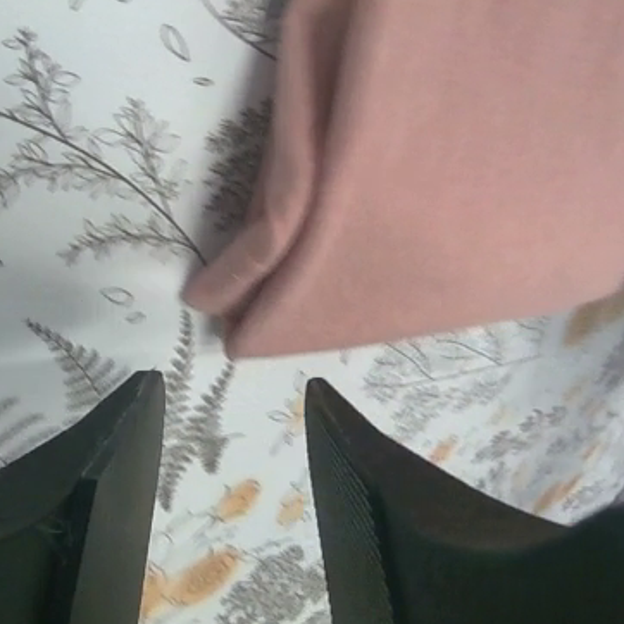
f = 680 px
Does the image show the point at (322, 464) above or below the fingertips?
Below.
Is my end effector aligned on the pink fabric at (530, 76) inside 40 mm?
No.
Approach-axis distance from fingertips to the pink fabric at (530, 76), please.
3.0 in.
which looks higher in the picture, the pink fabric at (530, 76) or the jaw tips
The pink fabric at (530, 76).
